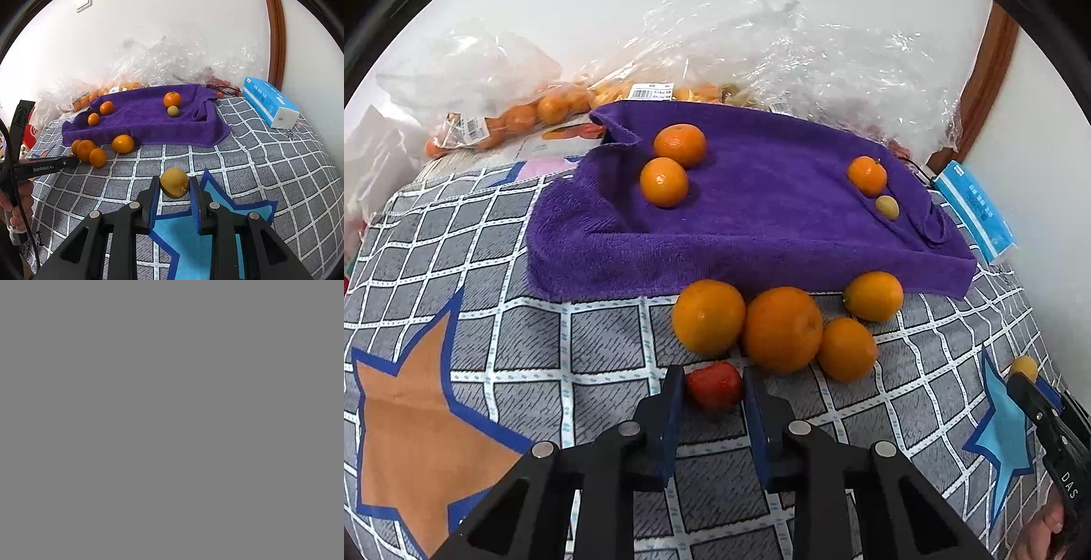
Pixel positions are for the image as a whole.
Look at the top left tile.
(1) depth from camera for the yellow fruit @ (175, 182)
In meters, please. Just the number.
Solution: 0.107
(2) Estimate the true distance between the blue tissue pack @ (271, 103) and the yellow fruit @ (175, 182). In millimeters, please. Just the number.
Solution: 253
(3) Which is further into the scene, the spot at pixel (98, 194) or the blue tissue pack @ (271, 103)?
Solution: blue tissue pack @ (271, 103)
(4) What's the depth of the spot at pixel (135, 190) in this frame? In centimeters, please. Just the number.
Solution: 16.5
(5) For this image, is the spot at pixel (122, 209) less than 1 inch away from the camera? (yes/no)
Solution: no
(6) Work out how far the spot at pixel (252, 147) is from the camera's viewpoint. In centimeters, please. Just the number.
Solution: 18.9
